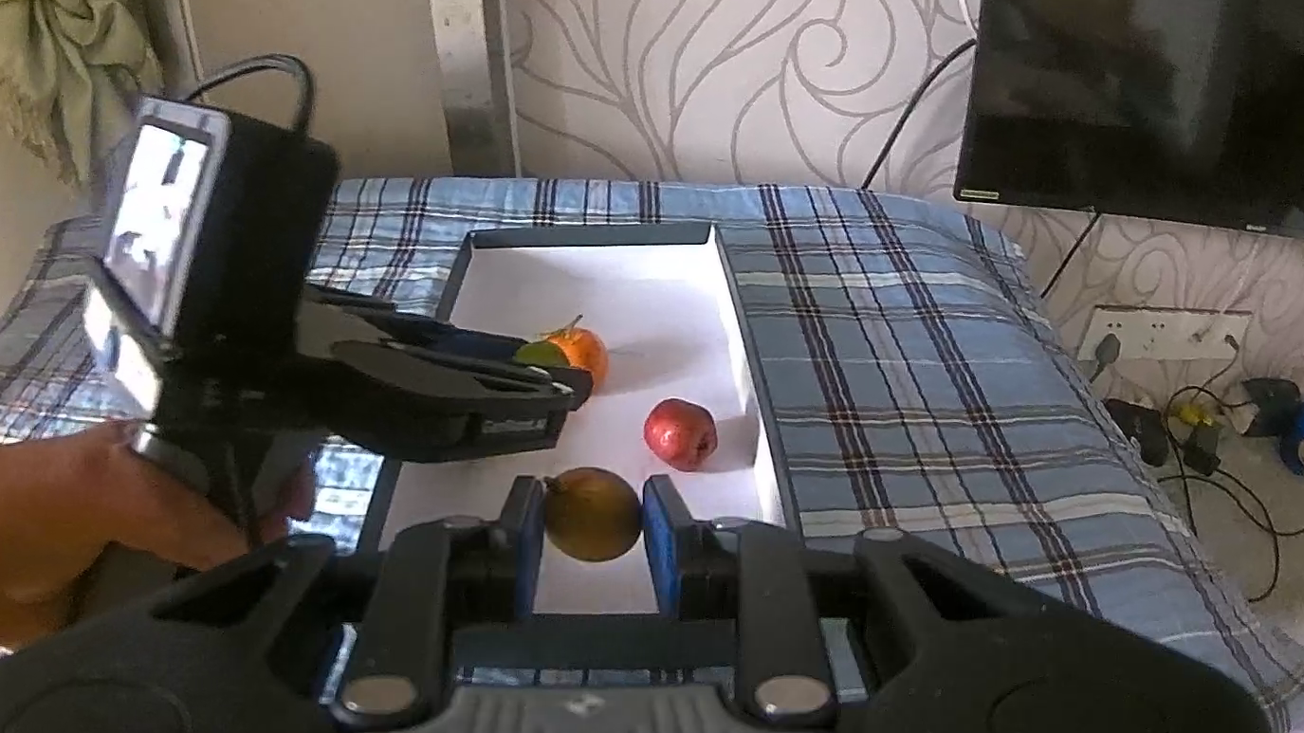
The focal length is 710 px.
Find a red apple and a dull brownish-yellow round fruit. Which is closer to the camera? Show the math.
Red apple: at (679, 428), depth ≈ 32.2 cm
Dull brownish-yellow round fruit: at (589, 505), depth ≈ 13.4 cm
Comparison: 13.4 < 32.2
Closer: dull brownish-yellow round fruit
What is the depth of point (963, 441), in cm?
34.3
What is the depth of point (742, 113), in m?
0.685
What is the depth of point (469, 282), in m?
0.461
